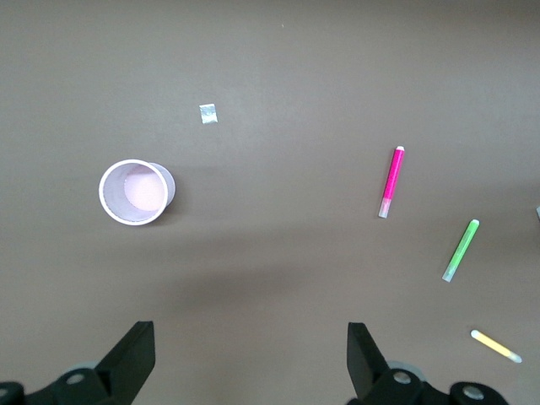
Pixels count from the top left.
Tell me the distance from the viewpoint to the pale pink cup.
51.9 cm
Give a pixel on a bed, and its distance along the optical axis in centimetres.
I don't see a bed.
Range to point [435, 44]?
55.9 cm
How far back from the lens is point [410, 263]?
62.0 cm
